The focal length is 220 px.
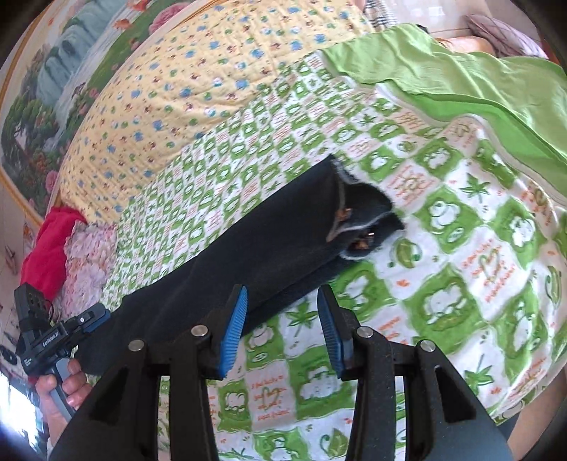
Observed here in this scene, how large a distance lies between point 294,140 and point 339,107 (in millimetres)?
105

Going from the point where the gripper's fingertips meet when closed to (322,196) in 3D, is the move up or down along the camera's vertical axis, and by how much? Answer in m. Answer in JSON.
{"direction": "up", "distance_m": 0.065}

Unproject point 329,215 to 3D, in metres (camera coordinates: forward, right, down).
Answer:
(0.156, 0.035, -0.013)

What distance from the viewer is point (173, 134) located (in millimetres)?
554

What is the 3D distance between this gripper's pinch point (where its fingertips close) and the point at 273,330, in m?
0.04

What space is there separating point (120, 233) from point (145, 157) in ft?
0.97

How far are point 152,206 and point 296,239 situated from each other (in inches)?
22.32

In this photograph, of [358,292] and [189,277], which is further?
[189,277]

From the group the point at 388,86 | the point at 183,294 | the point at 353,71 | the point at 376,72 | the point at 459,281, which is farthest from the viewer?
the point at 353,71

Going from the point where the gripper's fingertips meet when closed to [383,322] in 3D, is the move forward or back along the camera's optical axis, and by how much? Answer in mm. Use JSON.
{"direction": "back", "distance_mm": 21}

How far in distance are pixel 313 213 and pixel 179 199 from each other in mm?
453

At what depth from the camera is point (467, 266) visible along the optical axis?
9.2 centimetres

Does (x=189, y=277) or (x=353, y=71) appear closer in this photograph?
(x=189, y=277)

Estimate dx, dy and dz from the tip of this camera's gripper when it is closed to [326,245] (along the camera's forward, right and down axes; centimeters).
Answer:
(1.7, 2.9, -2.8)

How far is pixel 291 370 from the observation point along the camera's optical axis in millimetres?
123

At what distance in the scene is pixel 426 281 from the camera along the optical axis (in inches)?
4.16

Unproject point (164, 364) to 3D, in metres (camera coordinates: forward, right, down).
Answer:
(0.061, -0.043, 0.048)

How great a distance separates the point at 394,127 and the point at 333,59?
1.219 feet

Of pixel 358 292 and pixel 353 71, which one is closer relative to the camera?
pixel 358 292

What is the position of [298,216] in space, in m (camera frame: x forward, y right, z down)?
(0.176, 0.014, -0.013)

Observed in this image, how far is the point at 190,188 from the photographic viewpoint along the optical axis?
510mm

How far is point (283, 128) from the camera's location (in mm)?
390

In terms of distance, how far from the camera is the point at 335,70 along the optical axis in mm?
420

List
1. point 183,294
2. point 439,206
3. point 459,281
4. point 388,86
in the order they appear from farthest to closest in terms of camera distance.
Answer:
point 388,86 > point 183,294 > point 439,206 > point 459,281

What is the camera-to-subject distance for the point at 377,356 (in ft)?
0.20

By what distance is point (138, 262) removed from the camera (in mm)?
470

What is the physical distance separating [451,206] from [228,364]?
162 mm
